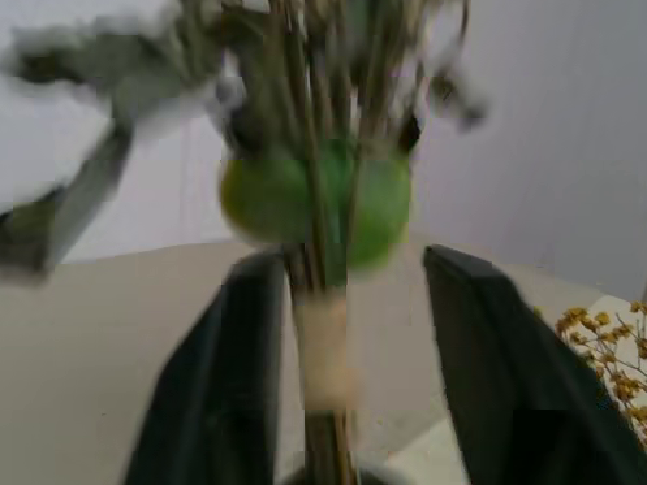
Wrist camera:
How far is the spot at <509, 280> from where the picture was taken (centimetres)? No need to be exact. around 9 centimetres
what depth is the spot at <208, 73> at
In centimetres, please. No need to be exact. around 11 centimetres
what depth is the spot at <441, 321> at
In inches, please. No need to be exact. around 4 inches
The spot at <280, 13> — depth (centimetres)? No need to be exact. around 10 centimetres
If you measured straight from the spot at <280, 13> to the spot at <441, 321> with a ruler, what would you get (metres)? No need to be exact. around 0.07 metres
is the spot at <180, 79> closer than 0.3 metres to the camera yes
